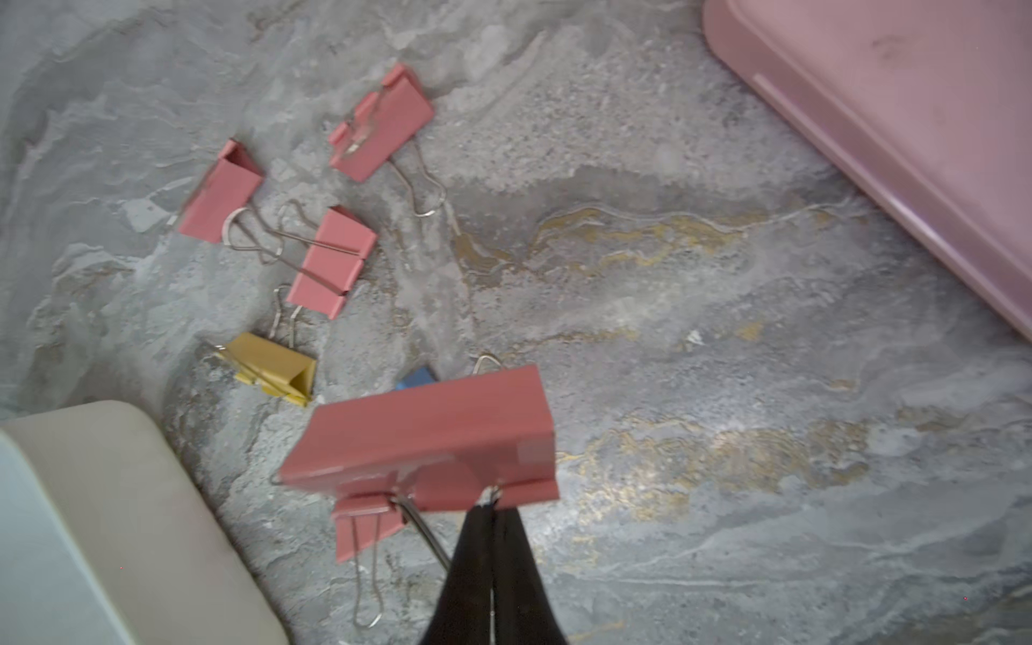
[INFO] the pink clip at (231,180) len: 53mm
